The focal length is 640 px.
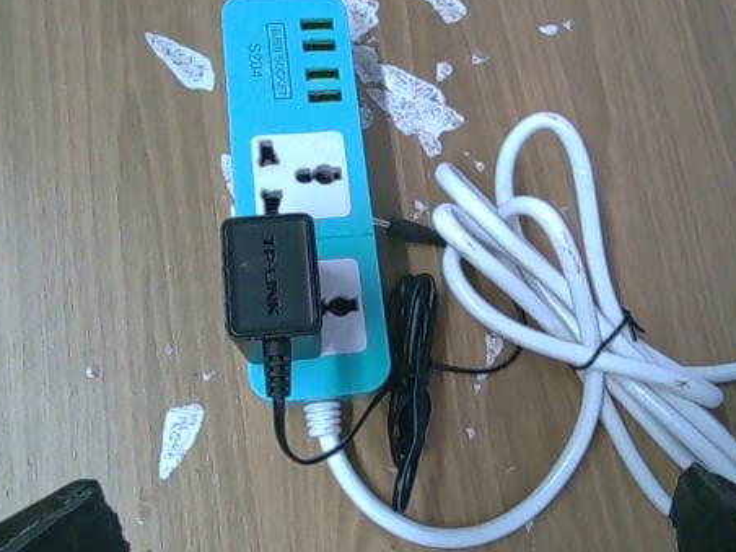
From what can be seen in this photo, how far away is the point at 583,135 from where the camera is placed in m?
0.29

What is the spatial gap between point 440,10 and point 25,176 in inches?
7.55

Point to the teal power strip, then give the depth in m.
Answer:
(303,170), 0.236 m

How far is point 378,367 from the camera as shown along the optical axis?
219mm

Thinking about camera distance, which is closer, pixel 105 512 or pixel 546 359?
pixel 105 512

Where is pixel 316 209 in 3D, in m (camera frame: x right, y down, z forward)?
(-0.018, -0.024, 0.231)

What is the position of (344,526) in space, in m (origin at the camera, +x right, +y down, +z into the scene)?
(-0.009, 0.092, 0.232)

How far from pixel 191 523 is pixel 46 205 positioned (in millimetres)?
134

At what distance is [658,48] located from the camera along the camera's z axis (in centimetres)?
30.3

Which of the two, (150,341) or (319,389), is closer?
(319,389)

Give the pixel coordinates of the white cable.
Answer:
[572, 328]

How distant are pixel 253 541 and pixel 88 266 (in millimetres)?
121

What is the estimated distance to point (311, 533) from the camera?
0.23 meters

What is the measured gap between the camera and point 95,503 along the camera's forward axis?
0.09 m

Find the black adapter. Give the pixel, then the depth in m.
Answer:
[266, 276], 0.174 m

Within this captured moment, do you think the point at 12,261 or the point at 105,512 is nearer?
the point at 105,512

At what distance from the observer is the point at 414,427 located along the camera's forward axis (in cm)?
22.4

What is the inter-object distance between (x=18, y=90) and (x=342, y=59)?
13.3 centimetres

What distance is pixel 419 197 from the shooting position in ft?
0.89

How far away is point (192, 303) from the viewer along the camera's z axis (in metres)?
0.25
